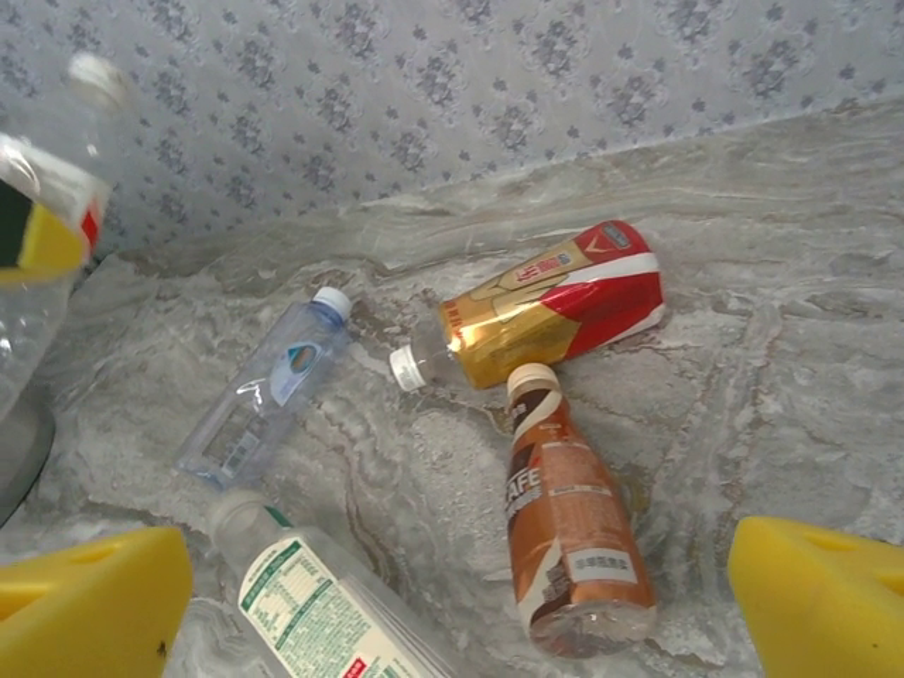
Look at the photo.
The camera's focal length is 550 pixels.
From the fingertips, the distance to the white-green labelled bottle at (318, 609) comes to 19.4 cm.
The off-center distance of the brown bottle at (572, 524) from the gripper centerline is 5.2 cm right.
The gap from the gripper tips to the bluish bottle at (262, 397) is around 33.4 cm.
The gap from the gripper tips to the red-gold bottle at (558, 302) is around 26.1 cm.
